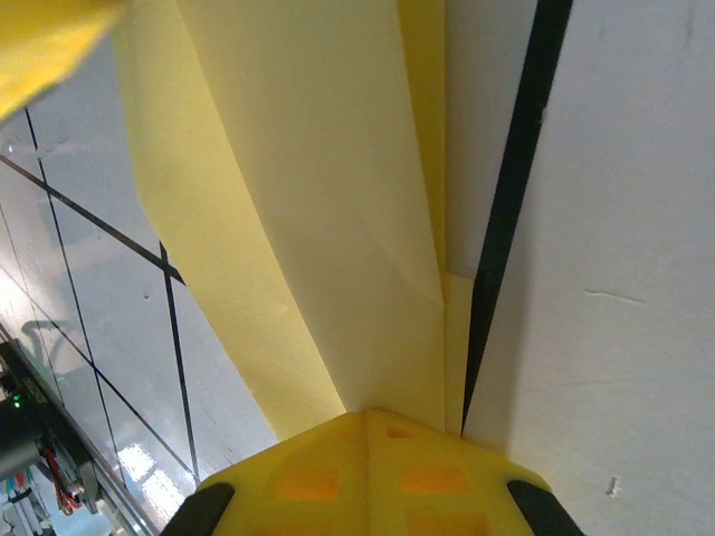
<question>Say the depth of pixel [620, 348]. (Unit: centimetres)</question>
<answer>5.6 cm</answer>
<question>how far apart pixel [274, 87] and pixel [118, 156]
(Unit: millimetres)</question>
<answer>83 mm</answer>
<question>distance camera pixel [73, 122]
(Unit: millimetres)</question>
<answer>149 mm</answer>
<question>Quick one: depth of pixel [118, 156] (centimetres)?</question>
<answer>13.4 cm</answer>
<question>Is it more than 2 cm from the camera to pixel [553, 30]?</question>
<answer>Yep</answer>
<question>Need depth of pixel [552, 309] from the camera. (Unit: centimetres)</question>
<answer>6.0 cm</answer>
